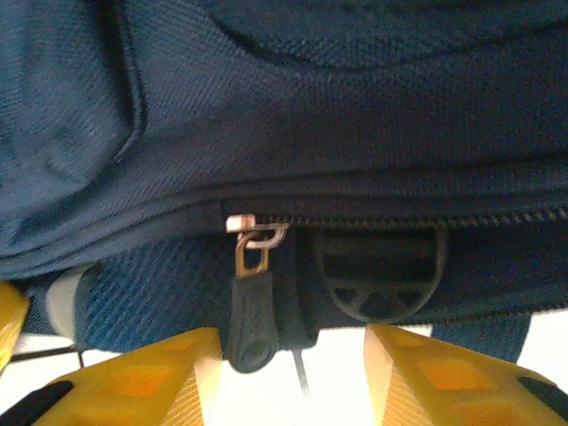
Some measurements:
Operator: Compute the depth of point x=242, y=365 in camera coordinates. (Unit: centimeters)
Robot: Roughly 9 cm.
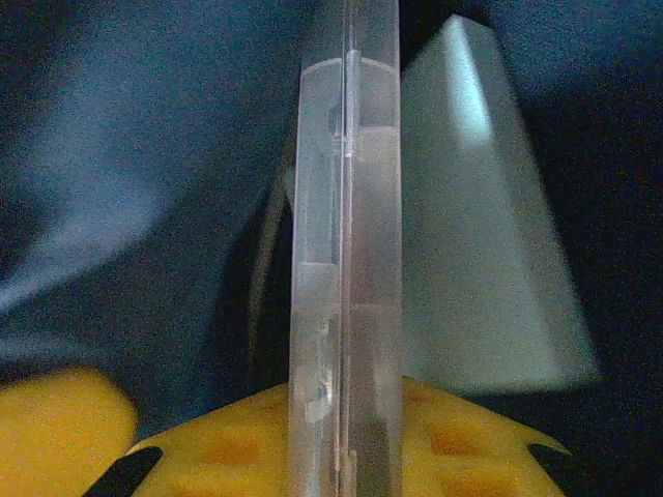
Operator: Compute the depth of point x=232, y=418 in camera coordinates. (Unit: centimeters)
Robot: Roughly 7 cm.
